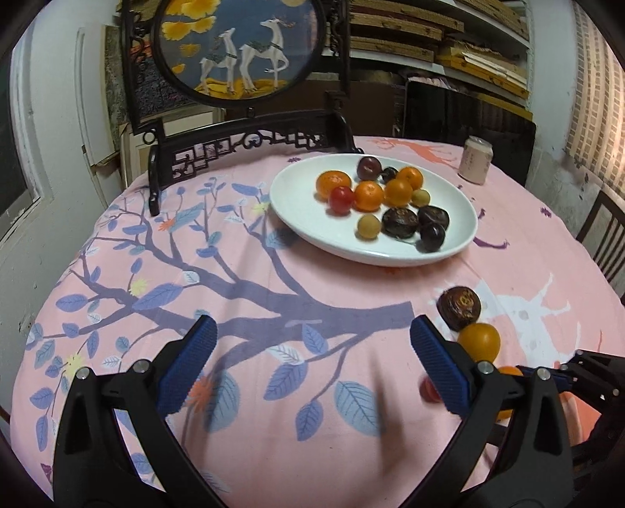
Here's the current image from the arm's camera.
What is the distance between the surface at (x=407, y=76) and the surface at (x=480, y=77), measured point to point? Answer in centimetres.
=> 43.0 centimetres.
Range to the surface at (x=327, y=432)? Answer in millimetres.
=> 114 millimetres.
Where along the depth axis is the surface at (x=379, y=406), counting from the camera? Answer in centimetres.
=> 12.6 centimetres.
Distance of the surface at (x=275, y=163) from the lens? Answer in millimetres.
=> 416 millimetres.
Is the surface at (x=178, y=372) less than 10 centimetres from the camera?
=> Yes.
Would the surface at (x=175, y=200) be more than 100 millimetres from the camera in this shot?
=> Yes.
